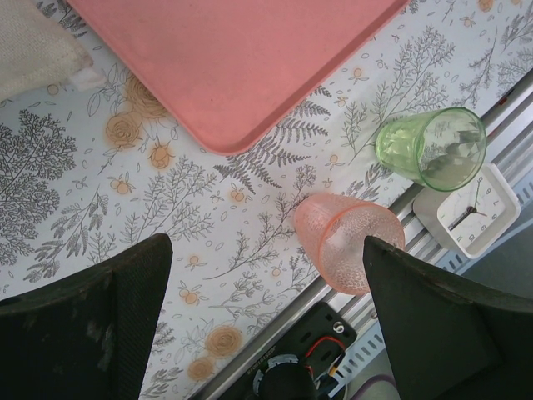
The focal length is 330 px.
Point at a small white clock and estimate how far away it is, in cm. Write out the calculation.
Location: (471, 218)
Endpoints: (434, 236), (505, 181)
Size in pixels = sqrt((505 - 434)^2 + (236 - 181)^2) = 90 px
Physical size ≈ 9.4 cm
Depth = focal length * physical size / size in pixels = 330 * 9.4 / 90 = 34.5 cm
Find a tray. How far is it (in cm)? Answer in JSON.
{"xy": [232, 57], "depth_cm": 29.4}
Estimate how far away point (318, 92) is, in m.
0.323
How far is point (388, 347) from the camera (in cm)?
11.7
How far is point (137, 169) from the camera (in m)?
0.299
